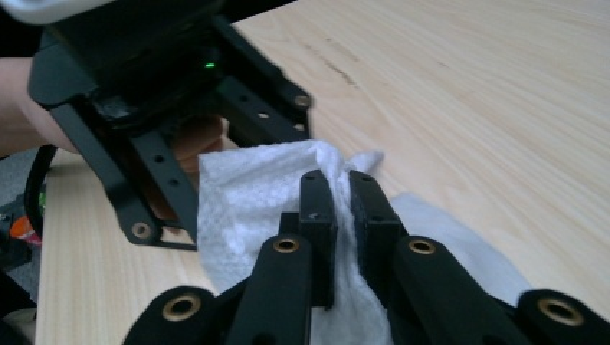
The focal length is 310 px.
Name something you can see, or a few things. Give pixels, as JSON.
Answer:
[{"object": "crumpled white wipe", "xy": [245, 200]}]

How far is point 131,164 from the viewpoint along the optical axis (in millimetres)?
118

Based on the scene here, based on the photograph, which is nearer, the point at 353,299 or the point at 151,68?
the point at 353,299

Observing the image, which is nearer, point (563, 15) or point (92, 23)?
point (92, 23)

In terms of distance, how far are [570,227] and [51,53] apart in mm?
255

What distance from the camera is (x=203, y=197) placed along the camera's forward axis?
95 mm

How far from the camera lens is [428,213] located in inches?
7.38

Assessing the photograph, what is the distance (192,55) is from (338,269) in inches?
3.87

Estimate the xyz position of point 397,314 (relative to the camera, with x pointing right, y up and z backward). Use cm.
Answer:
(2.0, -3.1, -6.7)

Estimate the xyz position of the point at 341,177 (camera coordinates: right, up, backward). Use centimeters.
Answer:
(1.2, -0.2, -9.8)

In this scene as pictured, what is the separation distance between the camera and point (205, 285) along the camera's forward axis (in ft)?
0.574

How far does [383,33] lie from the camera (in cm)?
32.9

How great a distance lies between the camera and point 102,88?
0.358 feet

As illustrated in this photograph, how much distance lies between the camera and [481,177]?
0.200 meters

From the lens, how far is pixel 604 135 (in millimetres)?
208

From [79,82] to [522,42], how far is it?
13.60 inches

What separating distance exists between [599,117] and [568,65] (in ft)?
0.215

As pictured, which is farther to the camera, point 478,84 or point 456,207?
point 478,84
